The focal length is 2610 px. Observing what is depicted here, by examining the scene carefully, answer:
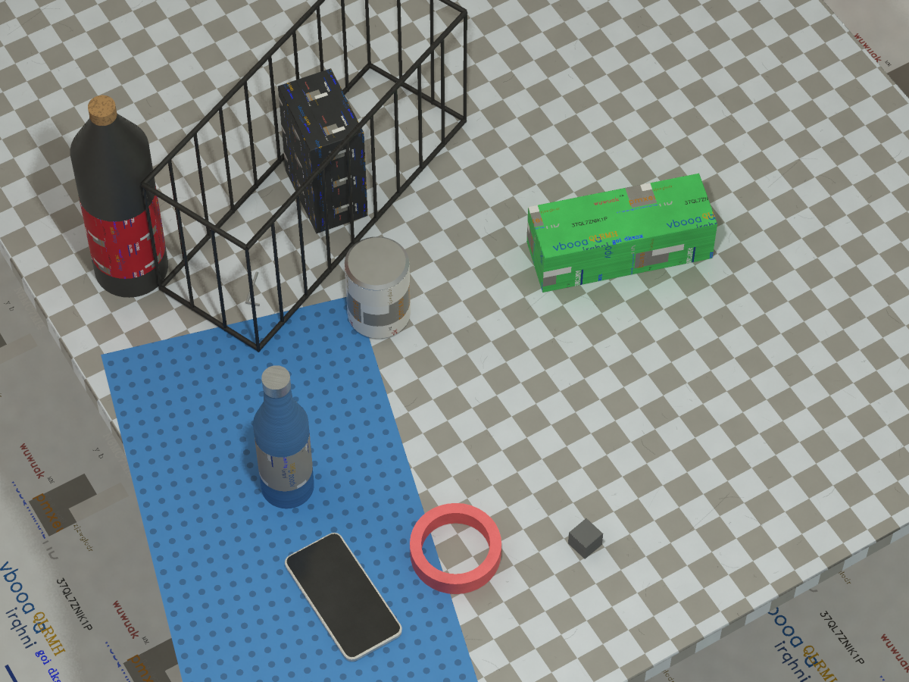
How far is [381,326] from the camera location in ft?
9.90

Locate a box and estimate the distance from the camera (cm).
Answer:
[313,139], 299.3 cm

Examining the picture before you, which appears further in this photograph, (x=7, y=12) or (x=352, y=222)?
(x=7, y=12)

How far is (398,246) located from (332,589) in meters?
0.41

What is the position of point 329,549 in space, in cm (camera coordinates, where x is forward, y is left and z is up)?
(288.7, 13.8, -23.0)

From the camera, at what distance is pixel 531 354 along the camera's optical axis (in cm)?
303.4

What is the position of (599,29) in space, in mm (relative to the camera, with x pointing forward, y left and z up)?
(3295, -183, 394)

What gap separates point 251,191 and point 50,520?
76.4cm

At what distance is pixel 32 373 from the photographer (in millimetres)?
3819

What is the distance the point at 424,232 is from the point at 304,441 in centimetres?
40.4

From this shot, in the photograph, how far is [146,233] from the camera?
298.7 centimetres

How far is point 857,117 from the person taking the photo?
322.0cm

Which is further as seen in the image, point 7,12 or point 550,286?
point 7,12

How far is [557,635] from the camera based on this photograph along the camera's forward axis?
9.317 feet

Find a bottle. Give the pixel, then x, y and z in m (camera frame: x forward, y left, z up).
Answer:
(282, 443), at (2.805, 0.184, -0.110)

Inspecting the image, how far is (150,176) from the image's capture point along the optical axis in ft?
9.54

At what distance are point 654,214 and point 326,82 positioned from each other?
0.41 metres

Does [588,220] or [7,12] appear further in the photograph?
[7,12]

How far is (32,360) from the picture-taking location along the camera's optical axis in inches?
150.85
